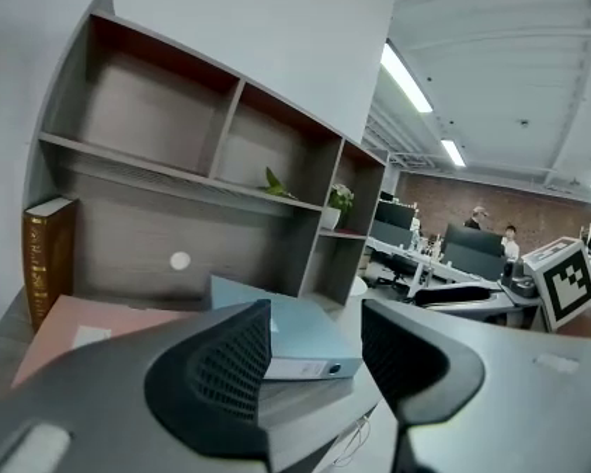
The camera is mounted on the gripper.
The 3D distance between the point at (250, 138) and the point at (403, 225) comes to 2.5 m.
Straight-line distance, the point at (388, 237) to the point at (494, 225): 3.3 m.
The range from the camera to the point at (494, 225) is 3.5 m.
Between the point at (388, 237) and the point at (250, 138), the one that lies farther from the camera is the point at (388, 237).
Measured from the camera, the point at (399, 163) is 4.3 m away.
